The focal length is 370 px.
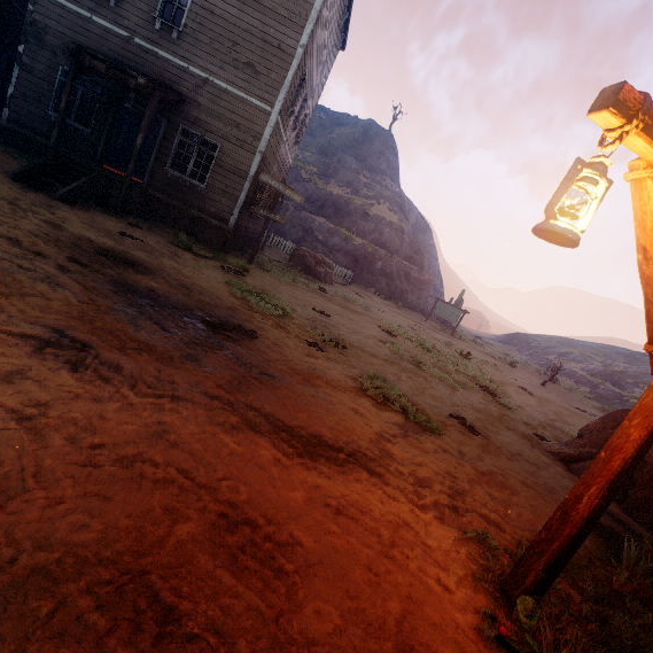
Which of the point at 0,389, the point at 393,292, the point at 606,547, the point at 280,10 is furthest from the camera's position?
the point at 393,292

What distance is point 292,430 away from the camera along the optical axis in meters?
3.78

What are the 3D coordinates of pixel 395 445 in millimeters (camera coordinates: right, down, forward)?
(864, 1514, 4613)

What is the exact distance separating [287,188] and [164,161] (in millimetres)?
4205

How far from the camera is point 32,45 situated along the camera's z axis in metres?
11.6

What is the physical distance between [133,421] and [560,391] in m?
28.8

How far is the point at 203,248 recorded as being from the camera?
40.5 feet

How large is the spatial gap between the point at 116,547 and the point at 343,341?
756 centimetres

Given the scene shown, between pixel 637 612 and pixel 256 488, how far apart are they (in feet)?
12.7

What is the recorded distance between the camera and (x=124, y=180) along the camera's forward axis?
10.8 metres

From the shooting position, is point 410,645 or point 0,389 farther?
point 0,389

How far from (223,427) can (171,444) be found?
577 millimetres

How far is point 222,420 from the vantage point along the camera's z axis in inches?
132

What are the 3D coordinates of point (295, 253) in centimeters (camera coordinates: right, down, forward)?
(-178, -411, 2085)

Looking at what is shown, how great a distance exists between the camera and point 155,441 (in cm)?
268

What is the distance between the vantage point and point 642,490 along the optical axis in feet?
20.9

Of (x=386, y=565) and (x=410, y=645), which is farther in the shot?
(x=386, y=565)

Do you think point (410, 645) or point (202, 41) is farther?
point (202, 41)

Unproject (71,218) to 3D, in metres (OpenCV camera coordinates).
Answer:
(-5.57, -2.34, 7.95)

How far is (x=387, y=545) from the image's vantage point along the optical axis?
2793 mm

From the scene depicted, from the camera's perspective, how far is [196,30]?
38.3 ft

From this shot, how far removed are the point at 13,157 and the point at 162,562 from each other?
13.4 meters

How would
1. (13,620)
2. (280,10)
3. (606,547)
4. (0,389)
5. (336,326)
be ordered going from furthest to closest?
(280,10), (336,326), (606,547), (0,389), (13,620)
